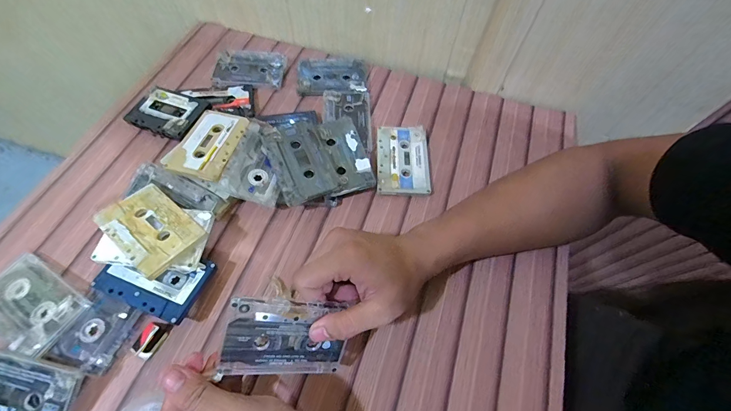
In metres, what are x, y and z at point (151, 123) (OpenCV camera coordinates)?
(-0.267, -0.103, 0.416)

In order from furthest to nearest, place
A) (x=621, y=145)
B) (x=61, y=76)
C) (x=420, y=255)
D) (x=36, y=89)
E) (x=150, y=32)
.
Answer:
(x=36, y=89)
(x=61, y=76)
(x=150, y=32)
(x=621, y=145)
(x=420, y=255)

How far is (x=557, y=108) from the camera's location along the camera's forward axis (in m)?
0.471

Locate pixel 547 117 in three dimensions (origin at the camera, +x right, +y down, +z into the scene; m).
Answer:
(0.246, -0.118, 0.450)

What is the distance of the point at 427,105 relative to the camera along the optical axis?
1.532 feet

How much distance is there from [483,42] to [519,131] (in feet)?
0.412

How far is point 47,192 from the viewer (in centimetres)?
39.4

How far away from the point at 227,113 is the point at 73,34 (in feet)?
1.719

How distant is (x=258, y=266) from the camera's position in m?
0.354

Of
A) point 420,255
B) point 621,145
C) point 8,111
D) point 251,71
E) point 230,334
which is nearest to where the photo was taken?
point 230,334

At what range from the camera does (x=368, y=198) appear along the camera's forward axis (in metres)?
0.399

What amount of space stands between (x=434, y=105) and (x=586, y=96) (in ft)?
0.654

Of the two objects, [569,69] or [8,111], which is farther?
[8,111]

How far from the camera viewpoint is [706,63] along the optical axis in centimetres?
37.3

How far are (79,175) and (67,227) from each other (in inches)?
2.79

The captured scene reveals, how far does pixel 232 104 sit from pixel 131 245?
222 millimetres

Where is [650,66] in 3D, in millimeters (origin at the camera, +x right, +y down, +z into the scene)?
(333, -163, 391)

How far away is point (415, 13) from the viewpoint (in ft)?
1.430

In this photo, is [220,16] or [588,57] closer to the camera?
[588,57]

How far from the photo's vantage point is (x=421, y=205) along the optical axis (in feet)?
1.293

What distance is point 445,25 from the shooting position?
0.437 metres

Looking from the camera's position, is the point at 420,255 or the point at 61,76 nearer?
the point at 420,255

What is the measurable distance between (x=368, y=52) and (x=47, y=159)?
4.668ft
